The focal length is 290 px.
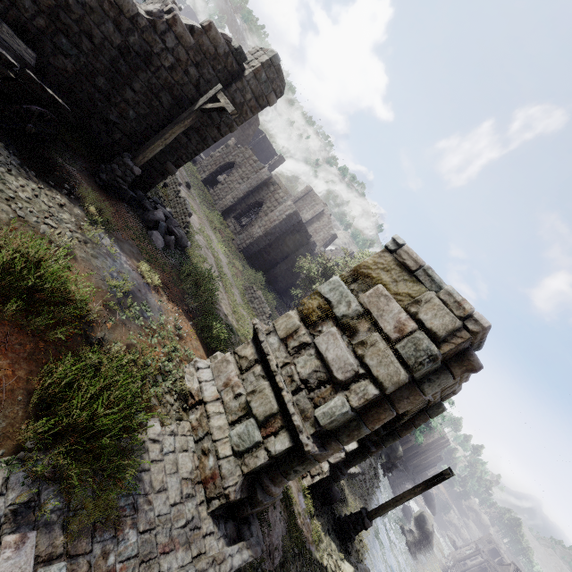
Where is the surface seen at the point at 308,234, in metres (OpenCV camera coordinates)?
(2.10, -4.73, 26.30)

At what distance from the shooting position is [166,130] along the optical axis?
28.8 ft

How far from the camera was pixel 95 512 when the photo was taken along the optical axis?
3.76 metres

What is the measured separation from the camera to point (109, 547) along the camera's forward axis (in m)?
3.67

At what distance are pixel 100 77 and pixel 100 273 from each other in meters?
6.58

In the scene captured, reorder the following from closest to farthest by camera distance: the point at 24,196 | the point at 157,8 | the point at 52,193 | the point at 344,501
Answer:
the point at 24,196, the point at 52,193, the point at 157,8, the point at 344,501

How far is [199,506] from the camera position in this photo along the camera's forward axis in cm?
523

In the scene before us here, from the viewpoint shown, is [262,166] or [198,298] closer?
[198,298]

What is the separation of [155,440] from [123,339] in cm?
204

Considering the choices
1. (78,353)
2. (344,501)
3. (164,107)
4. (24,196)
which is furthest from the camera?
(344,501)

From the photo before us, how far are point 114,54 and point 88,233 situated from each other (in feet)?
18.9

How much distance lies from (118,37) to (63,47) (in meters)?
1.47

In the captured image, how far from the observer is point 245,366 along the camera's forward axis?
6.59 meters

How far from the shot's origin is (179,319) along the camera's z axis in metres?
8.16

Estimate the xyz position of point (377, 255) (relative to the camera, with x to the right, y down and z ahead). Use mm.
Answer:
(2051, -690, 6402)

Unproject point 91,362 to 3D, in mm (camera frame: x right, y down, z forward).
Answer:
(-3300, 1297, 4855)

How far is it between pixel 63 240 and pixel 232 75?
8.19 meters

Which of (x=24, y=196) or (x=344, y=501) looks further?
(x=344, y=501)

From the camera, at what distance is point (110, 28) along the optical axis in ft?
25.8

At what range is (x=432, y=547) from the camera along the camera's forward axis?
34.8 meters

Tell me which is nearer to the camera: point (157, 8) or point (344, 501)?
point (157, 8)

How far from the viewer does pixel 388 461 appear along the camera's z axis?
39719 mm

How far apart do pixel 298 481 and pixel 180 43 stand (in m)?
14.5
